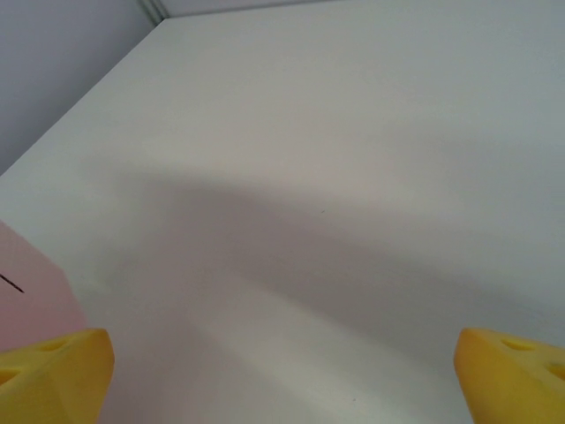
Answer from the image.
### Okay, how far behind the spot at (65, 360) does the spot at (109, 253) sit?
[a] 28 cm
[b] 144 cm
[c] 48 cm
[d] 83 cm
[a] 28 cm

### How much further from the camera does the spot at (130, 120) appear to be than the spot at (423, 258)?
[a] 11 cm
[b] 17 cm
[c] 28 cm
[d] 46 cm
[c] 28 cm

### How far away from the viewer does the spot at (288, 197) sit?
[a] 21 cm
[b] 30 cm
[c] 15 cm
[b] 30 cm

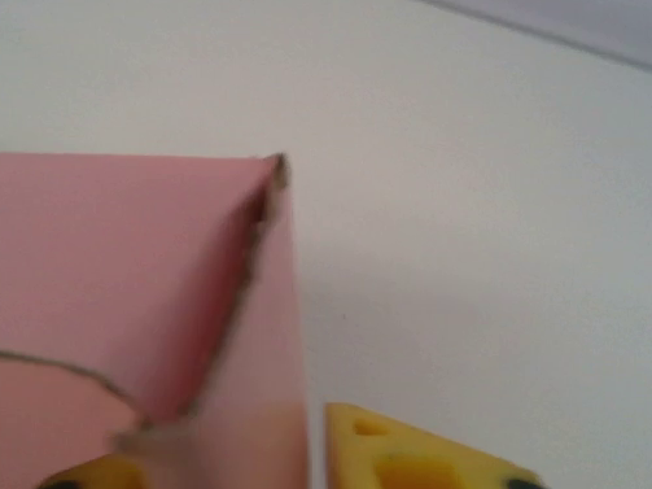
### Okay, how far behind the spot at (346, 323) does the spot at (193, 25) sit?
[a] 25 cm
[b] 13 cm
[b] 13 cm

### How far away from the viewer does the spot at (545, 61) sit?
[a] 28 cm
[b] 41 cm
[b] 41 cm

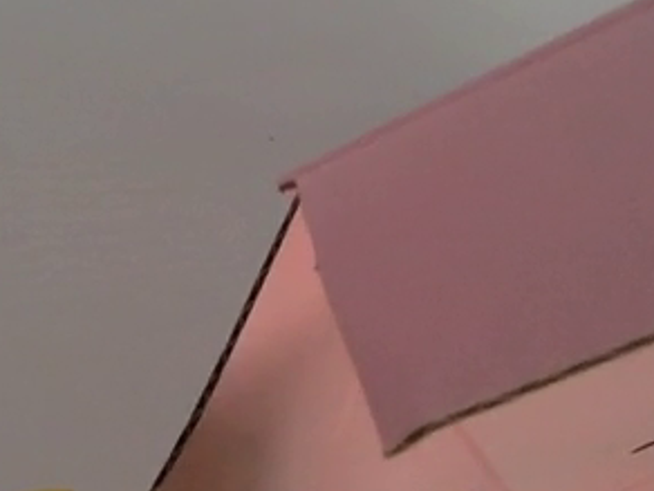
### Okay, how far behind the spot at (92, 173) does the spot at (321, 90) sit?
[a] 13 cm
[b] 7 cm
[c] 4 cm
[b] 7 cm

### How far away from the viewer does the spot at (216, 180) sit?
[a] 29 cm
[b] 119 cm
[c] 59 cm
[a] 29 cm

